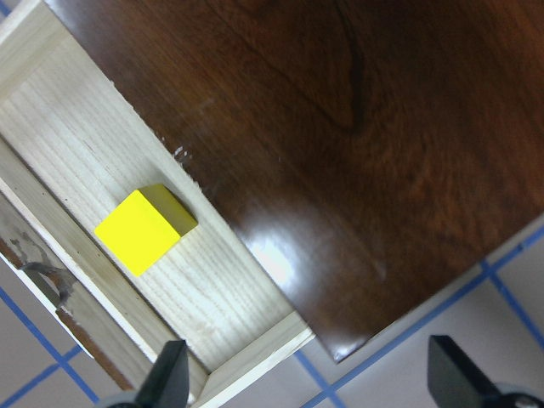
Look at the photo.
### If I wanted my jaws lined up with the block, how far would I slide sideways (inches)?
4.2 inches left.

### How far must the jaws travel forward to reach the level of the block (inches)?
Around 5.5 inches.

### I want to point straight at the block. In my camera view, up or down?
Up.

